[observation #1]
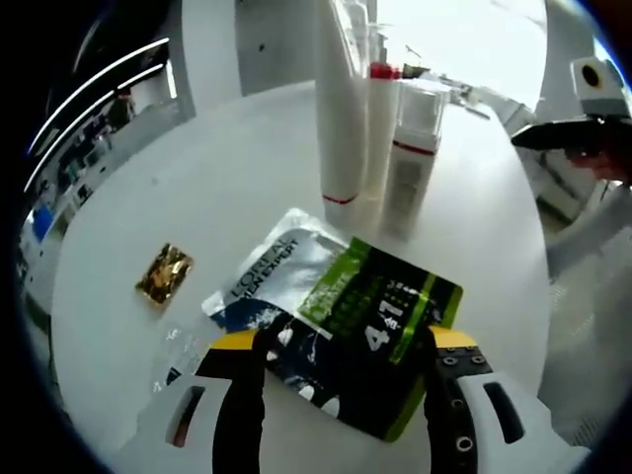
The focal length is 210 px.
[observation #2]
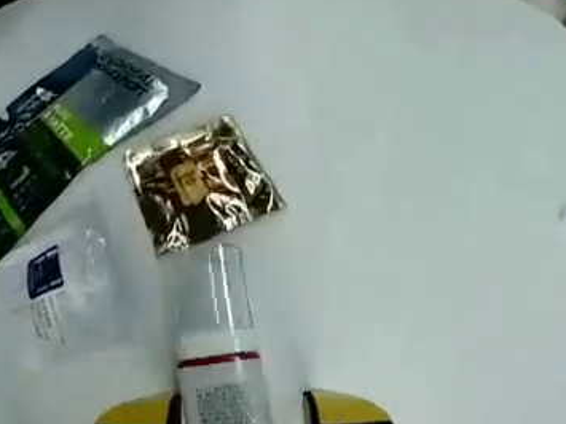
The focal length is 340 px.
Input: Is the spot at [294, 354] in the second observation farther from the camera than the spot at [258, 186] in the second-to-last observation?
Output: no
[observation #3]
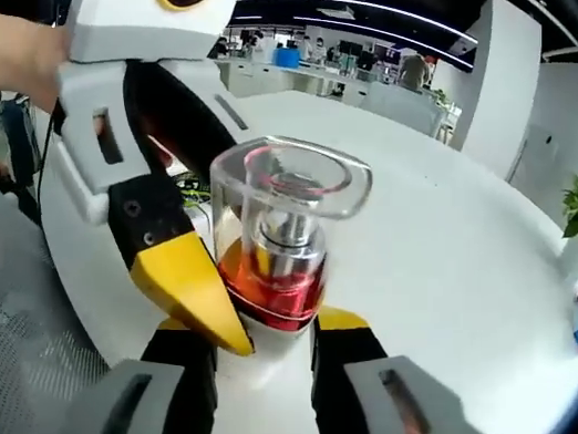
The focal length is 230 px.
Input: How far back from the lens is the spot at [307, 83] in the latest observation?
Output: about 2.649 m
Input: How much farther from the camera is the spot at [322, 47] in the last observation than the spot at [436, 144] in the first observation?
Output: 4.202 m
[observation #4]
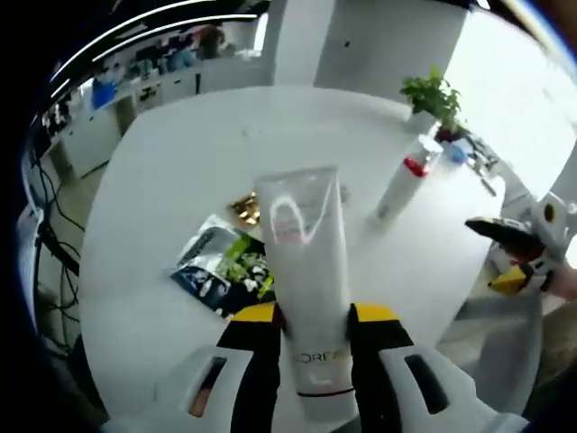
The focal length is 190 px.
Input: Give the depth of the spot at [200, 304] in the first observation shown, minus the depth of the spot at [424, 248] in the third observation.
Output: -0.163 m
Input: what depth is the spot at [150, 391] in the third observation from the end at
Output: about 0.112 m
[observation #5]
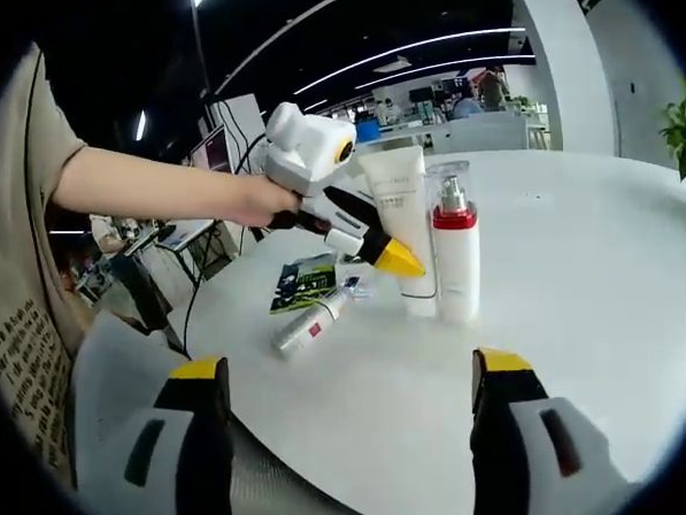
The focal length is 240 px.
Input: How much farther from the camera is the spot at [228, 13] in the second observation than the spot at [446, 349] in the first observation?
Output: 0.161 m
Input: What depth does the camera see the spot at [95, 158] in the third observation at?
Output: about 0.055 m
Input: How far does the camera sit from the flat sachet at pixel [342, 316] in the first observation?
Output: about 0.126 m
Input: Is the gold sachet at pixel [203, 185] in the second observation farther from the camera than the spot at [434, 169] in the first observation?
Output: no
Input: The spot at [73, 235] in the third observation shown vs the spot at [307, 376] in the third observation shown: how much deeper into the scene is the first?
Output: about 0.048 m
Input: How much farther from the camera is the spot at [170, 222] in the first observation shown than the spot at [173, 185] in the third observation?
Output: 0.124 m
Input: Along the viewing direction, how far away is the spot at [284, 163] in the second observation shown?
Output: about 0.169 m
